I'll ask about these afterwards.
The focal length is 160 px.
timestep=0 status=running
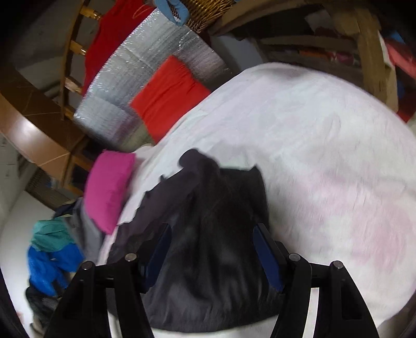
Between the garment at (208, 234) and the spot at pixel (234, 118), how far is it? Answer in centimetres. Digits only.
29.9
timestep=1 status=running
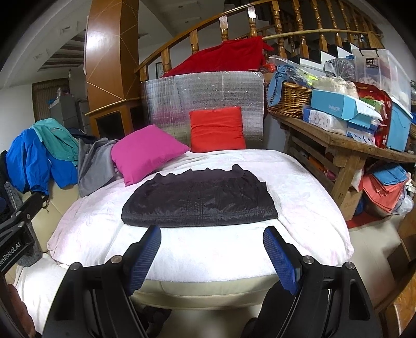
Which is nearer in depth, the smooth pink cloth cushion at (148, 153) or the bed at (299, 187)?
bed
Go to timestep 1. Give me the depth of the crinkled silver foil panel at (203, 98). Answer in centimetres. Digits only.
114.6
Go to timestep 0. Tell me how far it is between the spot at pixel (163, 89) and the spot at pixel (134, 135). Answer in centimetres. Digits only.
45.3
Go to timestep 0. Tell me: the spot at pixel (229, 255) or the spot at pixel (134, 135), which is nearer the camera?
spot at pixel (229, 255)
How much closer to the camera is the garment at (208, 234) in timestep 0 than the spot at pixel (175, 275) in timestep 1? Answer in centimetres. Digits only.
17.7
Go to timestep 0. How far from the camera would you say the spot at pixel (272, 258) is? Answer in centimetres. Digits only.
7.5
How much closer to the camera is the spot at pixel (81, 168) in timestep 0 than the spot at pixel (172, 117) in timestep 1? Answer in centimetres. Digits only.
37.7
